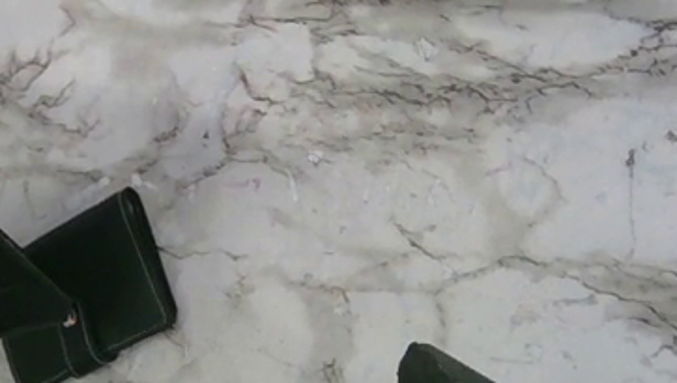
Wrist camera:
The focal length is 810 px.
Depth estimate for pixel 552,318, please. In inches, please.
13.4

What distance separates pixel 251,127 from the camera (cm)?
40.4

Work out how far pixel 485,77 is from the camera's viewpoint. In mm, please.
370

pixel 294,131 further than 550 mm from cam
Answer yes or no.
No.

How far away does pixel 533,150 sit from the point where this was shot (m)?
0.357

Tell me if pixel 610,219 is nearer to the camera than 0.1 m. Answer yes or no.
No.

